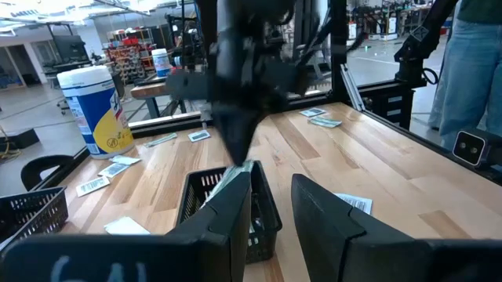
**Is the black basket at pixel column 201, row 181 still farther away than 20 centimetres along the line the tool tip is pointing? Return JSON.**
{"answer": true}

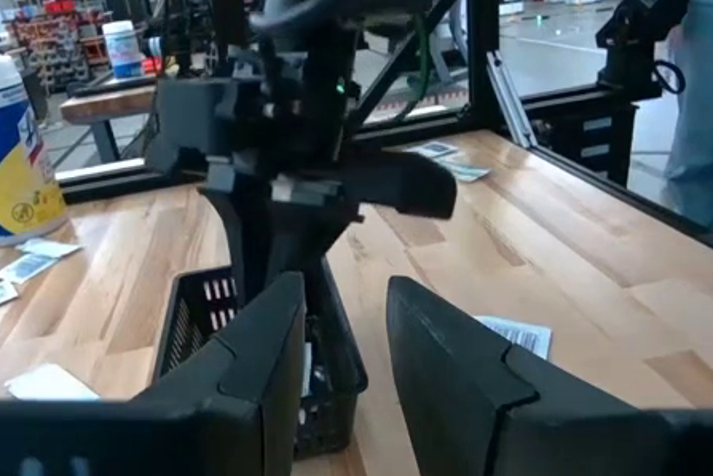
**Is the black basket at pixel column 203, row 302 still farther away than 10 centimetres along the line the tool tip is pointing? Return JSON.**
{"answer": true}

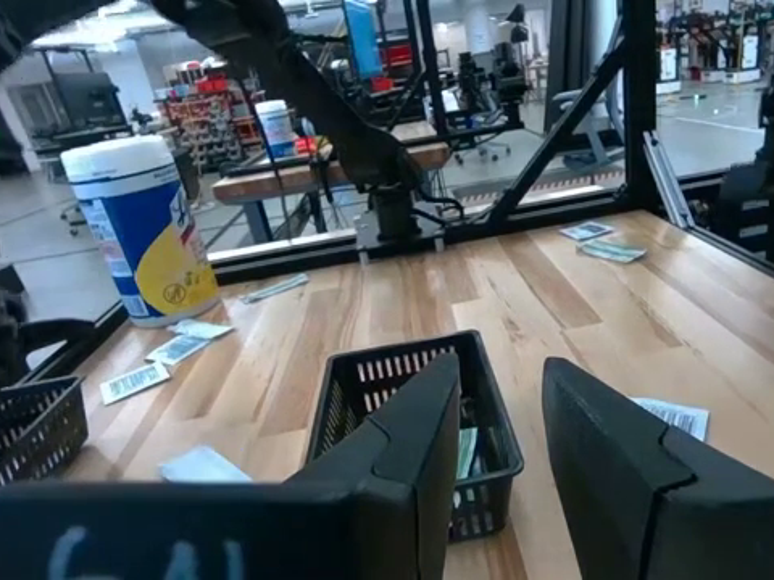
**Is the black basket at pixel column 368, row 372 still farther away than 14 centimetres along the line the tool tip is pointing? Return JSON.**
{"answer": true}

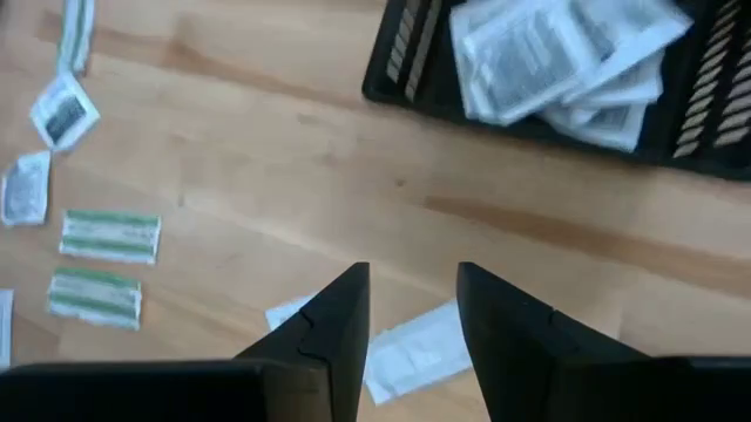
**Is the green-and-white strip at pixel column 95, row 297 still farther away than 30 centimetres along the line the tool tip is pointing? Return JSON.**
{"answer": false}

